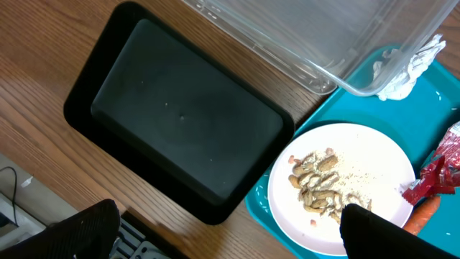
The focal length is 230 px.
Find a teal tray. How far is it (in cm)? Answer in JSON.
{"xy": [414, 119], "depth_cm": 30.0}
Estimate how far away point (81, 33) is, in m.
0.33
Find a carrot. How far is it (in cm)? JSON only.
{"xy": [425, 211], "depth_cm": 30.2}
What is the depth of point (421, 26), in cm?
19.9
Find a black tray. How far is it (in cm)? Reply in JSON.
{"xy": [163, 108], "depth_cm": 33.6}
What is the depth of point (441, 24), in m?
0.28
